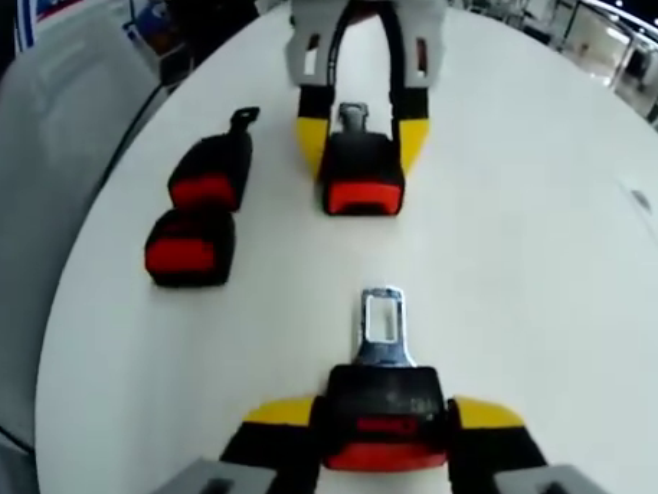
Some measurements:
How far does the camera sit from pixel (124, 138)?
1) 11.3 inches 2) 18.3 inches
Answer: 1
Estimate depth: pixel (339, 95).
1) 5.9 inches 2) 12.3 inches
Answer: 2
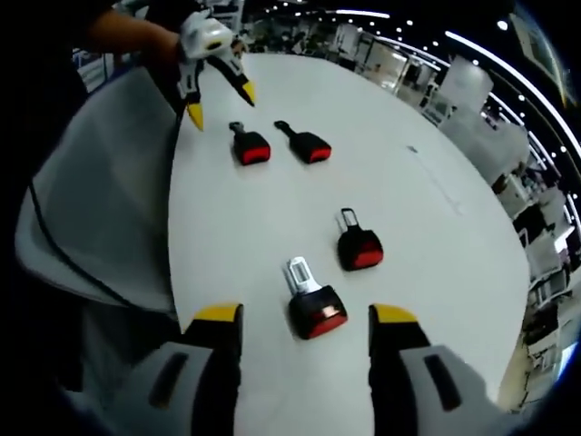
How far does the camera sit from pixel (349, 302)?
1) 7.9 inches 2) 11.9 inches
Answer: 1
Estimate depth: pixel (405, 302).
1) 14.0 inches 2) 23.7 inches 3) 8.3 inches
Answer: 3
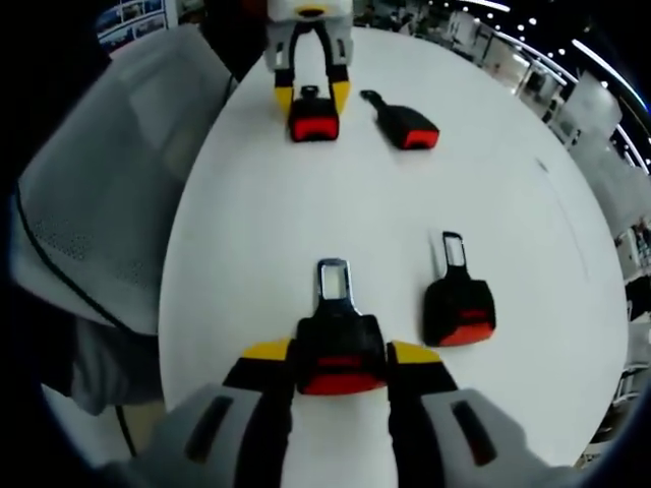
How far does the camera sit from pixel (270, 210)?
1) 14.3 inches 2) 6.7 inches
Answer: 2
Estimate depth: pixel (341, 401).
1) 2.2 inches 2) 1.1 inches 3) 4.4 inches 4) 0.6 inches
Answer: 3
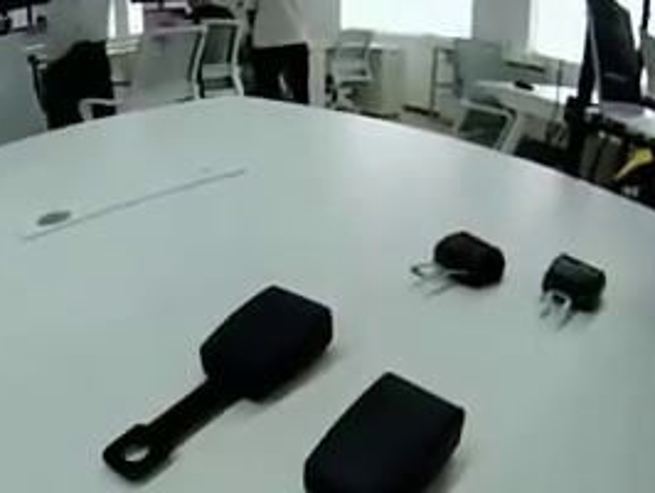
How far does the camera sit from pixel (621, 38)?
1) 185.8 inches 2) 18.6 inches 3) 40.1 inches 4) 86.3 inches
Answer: 3
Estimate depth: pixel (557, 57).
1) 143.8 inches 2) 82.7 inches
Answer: 1
